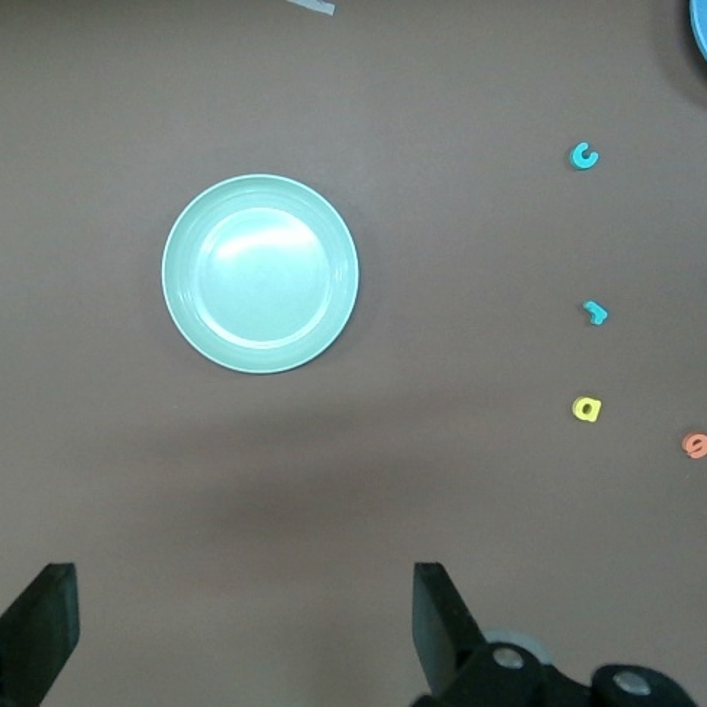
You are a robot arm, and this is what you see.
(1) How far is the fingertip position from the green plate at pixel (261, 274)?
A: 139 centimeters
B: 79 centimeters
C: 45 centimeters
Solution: C
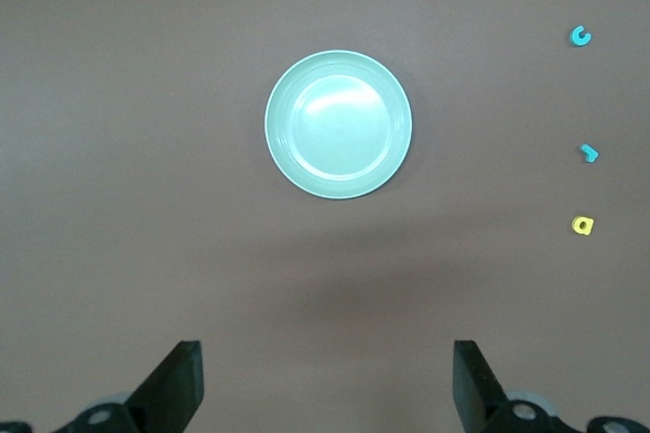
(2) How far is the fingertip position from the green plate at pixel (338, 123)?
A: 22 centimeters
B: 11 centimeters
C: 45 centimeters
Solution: C
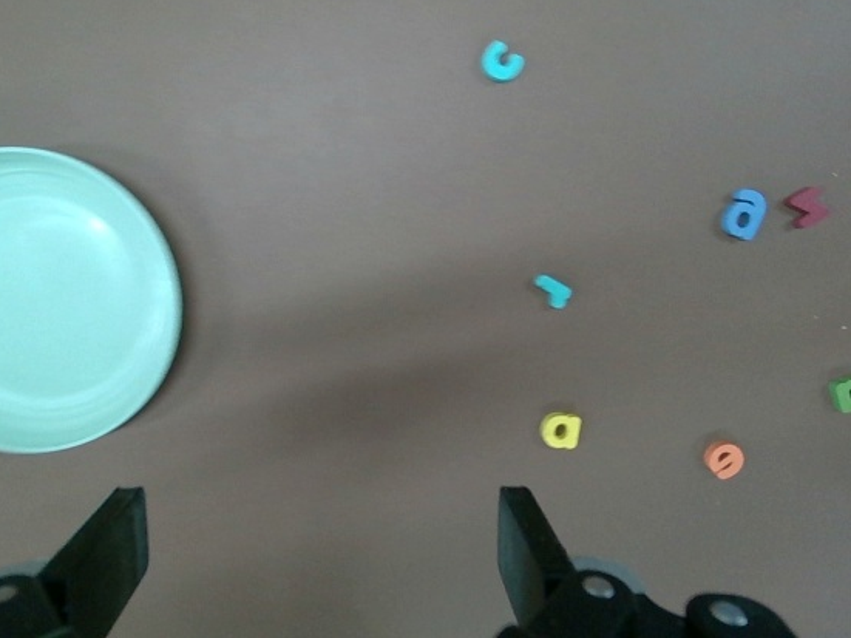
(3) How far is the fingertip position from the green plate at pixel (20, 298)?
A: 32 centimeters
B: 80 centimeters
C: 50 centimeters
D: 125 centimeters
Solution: A
